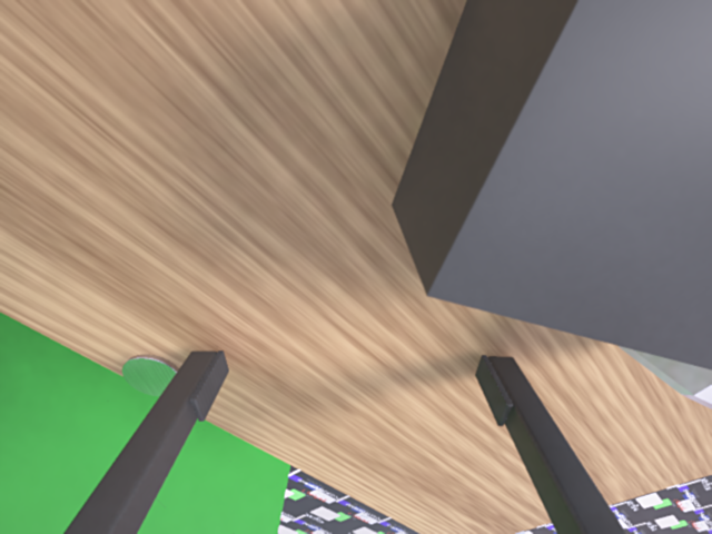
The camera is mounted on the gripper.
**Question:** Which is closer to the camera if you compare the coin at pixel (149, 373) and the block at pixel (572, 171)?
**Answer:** block

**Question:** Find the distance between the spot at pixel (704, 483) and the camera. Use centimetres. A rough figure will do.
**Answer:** 139

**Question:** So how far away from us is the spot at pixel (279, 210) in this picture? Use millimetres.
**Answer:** 77

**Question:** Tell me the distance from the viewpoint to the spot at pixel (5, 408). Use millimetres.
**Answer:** 229

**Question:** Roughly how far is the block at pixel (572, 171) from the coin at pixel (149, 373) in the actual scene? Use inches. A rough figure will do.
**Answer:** 5

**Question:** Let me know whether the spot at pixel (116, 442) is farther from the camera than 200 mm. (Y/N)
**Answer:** Y.

